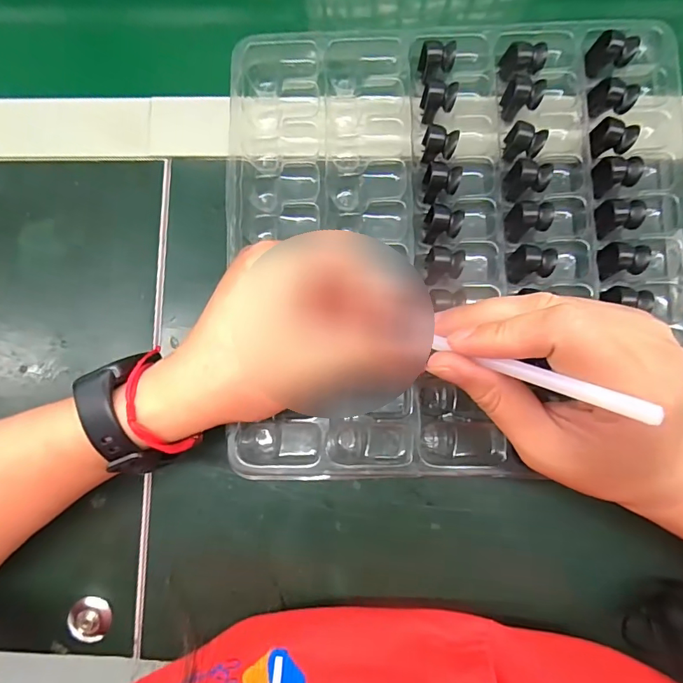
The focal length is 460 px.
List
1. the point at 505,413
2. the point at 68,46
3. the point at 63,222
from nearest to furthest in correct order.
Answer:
the point at 505,413, the point at 63,222, the point at 68,46

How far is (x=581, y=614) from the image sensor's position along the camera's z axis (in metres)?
0.26

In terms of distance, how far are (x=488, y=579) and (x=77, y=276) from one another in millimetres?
487

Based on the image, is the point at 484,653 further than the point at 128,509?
No

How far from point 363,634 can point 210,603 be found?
0.10 metres

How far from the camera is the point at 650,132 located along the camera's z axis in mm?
267

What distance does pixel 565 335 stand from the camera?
0.522 feet

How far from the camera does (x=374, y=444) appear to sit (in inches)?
10.16

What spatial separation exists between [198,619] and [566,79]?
0.38m

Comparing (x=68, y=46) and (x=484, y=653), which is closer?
(x=484, y=653)

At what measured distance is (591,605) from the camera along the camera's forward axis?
264 mm

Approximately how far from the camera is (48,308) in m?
0.48

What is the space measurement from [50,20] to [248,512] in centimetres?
106.1

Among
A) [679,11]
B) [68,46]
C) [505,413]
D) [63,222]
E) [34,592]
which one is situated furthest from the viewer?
[68,46]

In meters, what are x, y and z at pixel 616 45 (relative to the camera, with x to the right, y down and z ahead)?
(0.153, -0.165, 0.258)

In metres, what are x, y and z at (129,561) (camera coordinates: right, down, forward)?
(-0.124, 0.129, 0.271)

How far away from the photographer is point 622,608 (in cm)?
25.6

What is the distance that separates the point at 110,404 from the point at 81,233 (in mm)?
372

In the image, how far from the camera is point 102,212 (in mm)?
505

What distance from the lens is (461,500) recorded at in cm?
29.7

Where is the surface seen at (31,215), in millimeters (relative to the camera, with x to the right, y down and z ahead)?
(-300, -122, 447)

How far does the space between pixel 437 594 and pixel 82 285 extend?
467mm

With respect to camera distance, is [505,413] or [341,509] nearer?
[505,413]
